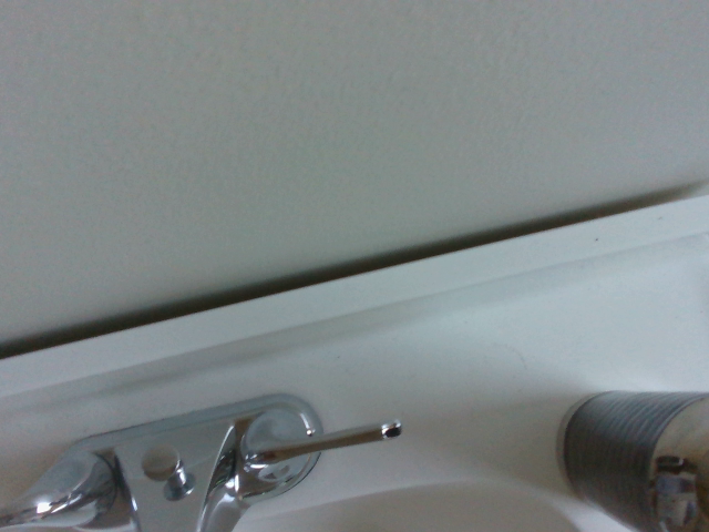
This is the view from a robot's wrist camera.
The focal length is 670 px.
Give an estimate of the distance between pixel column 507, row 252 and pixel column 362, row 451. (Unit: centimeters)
13.1 centimeters
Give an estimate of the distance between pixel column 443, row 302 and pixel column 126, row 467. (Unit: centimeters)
18.1 centimeters
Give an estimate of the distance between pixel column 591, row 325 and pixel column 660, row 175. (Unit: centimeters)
9.5 centimeters
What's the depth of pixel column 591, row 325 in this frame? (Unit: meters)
0.364 meters
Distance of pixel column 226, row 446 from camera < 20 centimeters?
no
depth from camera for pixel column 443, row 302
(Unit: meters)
0.354 meters
